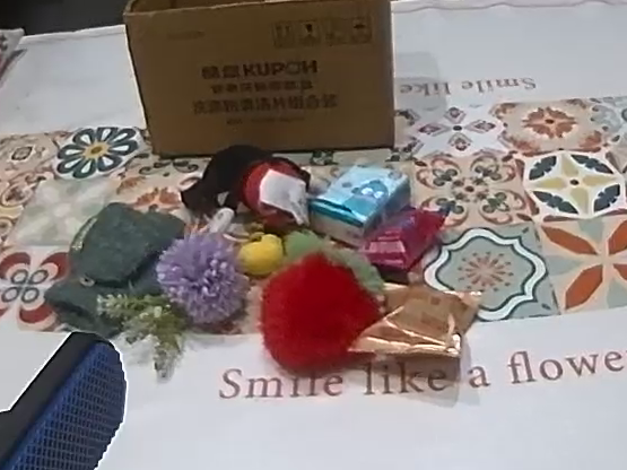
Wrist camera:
Q: Going by the picture, should the green knitted cloth @ (118, 250) be shifted left or right to make it more off-centre?
A: left
Q: Were this image turned on its side counterclockwise, would the pink packet @ (403, 238) be shown above or below the small yellow toy @ (262, 255)?
A: above
Q: For a person facing the camera, which one is on their left, the purple flower @ (200, 278) or the shiny gold wrapper @ (423, 325)?
A: the shiny gold wrapper
Q: To set a sponge in the opposite half of the image from the part of the green knitted cloth @ (118, 250), should the robot put it in the right or left half?
A: right
Q: To slide the blue packet @ (360, 201) until it touches the purple flower @ (200, 278), which way, left or right, must the blue packet @ (360, 201) be pushed as seen in the image?
A: left
Q: Which side of the blue packet @ (360, 201) needs a block so the small yellow toy @ (262, 255) can't slide sideways into it, left or right, from the camera's view?
A: left
